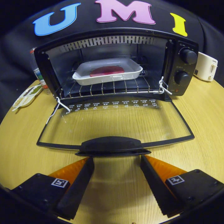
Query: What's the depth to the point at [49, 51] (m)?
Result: 0.138 metres
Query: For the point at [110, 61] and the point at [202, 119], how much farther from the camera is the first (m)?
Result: 0.098 metres
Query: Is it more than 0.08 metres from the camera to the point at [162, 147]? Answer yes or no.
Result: Yes
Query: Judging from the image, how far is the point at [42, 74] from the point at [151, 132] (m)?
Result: 0.266 metres
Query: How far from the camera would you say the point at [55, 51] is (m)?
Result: 0.156 metres
